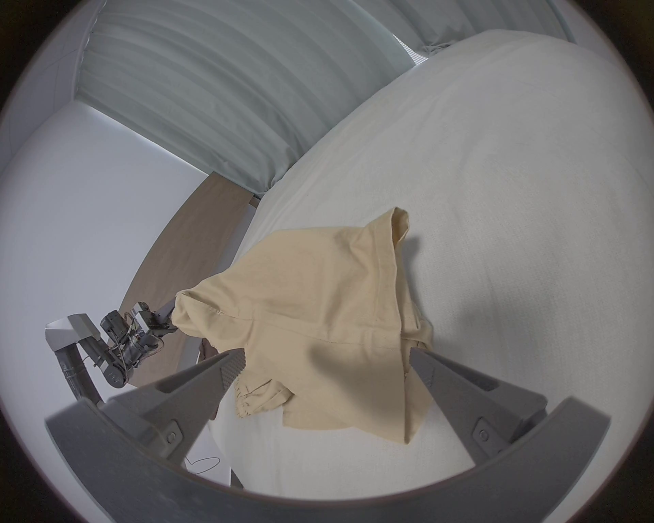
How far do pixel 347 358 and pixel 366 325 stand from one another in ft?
0.096

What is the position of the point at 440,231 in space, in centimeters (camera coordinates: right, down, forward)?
(11.7, -3.1, 16.0)

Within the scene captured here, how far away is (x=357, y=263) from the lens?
15.0cm

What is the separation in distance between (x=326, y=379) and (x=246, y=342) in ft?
0.414

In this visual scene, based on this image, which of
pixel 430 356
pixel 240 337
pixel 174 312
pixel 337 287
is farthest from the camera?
pixel 174 312

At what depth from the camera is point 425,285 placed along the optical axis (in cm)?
15.1

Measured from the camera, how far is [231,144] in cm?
102.0

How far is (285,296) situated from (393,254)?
119 millimetres

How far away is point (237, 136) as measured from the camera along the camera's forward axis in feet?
3.169

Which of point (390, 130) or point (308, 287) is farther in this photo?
point (390, 130)

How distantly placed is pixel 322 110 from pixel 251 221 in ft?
2.820

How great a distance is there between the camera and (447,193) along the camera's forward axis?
0.560ft

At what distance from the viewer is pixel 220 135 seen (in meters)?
0.951

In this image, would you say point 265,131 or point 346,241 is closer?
point 346,241

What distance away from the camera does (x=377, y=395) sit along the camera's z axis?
0.348 ft

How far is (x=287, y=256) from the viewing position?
0.630ft

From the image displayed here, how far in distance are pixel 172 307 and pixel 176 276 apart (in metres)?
0.732

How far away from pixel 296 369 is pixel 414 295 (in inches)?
4.98

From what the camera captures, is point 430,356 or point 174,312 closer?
point 430,356

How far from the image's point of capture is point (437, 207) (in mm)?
174

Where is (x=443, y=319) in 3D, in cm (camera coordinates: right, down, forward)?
(9.6, 4.7, 12.6)

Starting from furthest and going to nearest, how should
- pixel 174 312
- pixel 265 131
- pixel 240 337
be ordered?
pixel 265 131
pixel 174 312
pixel 240 337

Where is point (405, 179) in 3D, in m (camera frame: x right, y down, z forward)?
(0.116, -0.121, 0.233)
